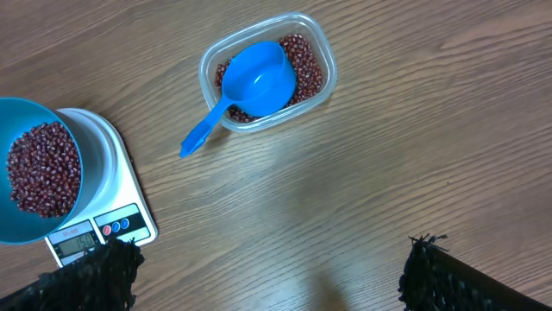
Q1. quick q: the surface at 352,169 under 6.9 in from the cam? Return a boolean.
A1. false

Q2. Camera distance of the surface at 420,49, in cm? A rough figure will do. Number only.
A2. 40

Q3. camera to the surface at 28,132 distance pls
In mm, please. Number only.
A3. 373

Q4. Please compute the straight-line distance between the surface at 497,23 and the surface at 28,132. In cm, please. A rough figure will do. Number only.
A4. 66

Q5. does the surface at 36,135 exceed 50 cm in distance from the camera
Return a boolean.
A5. false

